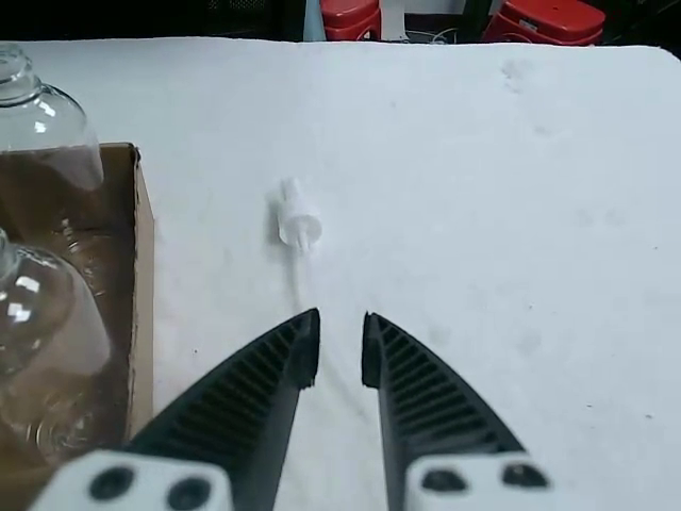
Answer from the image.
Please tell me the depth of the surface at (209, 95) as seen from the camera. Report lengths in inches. 14.7in
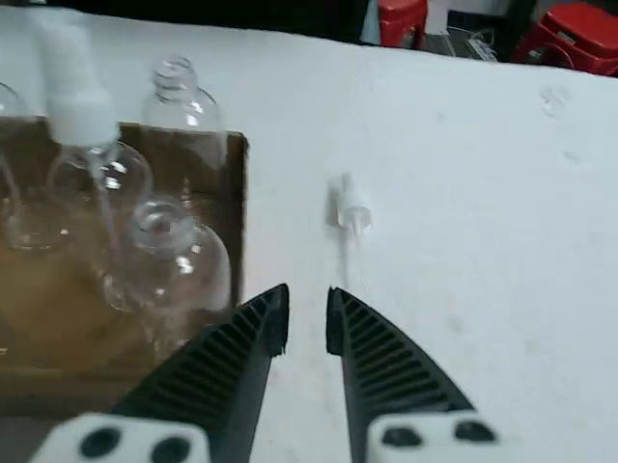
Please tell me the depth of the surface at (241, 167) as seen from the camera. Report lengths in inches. 11.5in
